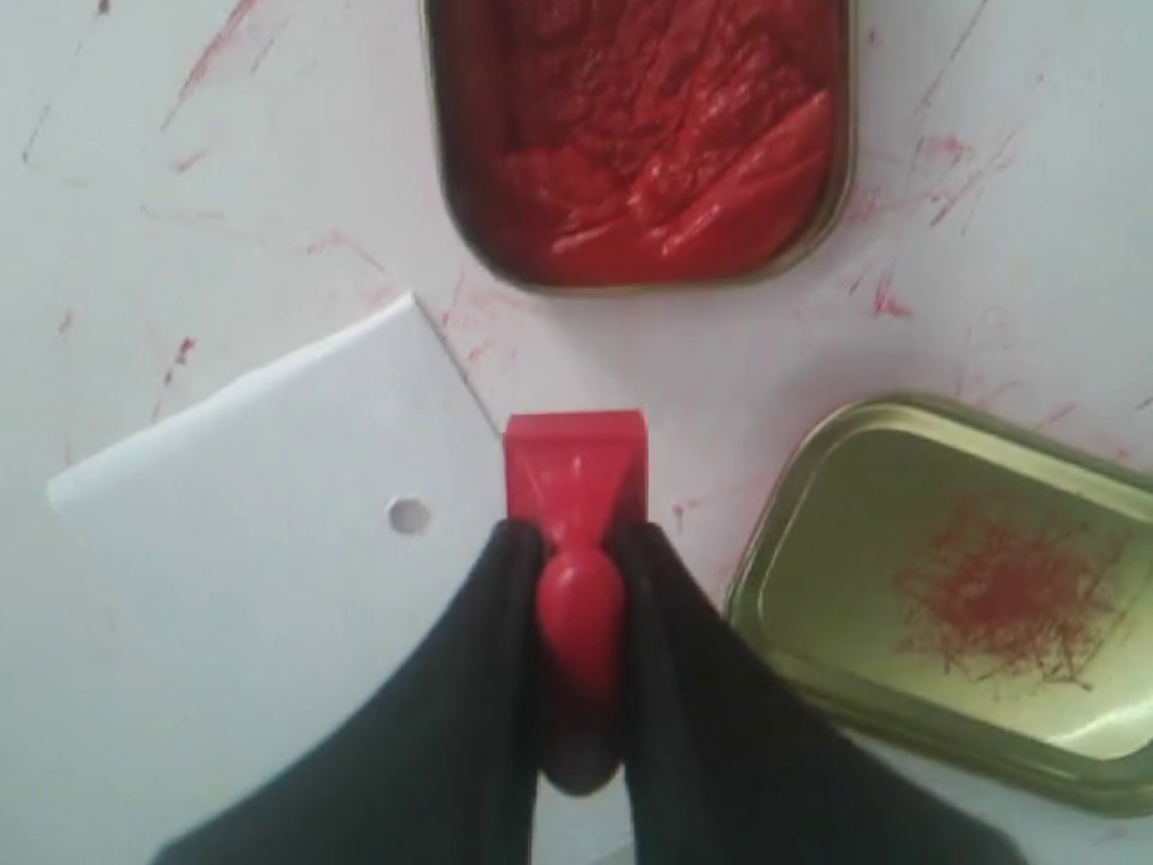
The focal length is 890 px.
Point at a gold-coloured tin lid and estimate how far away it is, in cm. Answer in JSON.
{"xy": [964, 604], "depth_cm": 22.0}
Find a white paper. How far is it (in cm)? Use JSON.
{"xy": [289, 597], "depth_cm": 22.1}
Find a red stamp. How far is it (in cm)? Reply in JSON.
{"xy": [573, 492], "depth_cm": 11.6}
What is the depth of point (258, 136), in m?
0.201
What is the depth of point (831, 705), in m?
0.221
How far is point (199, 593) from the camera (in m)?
0.221
